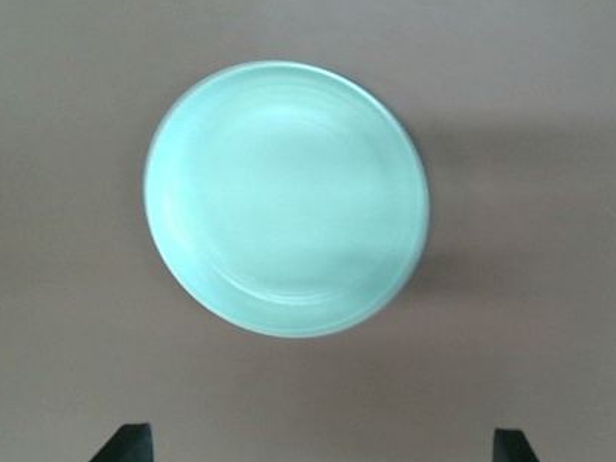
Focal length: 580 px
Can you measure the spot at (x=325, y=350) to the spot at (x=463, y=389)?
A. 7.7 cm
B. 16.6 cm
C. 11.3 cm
C
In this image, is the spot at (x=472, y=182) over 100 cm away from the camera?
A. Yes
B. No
B
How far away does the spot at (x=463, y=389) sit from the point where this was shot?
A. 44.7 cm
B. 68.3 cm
A
